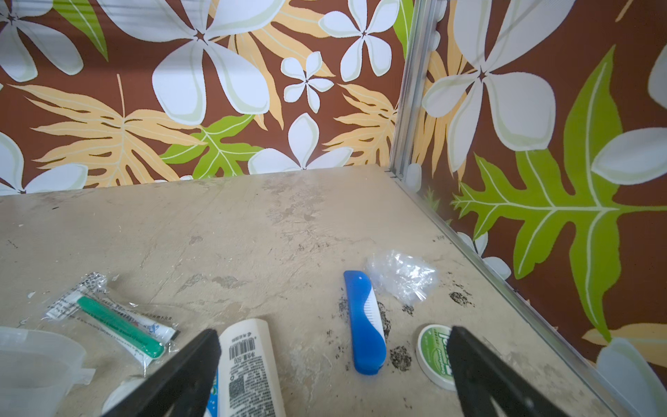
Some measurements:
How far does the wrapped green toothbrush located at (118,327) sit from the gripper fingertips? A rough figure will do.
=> approximately 21 centimeters
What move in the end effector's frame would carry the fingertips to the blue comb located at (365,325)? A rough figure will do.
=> right by 3 centimeters, then down by 10 centimeters, then forward by 9 centimeters
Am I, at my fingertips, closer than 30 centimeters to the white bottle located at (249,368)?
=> yes
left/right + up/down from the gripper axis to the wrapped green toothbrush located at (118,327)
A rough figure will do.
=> left by 18 centimeters, then down by 8 centimeters
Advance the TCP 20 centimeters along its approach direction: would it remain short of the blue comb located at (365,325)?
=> no
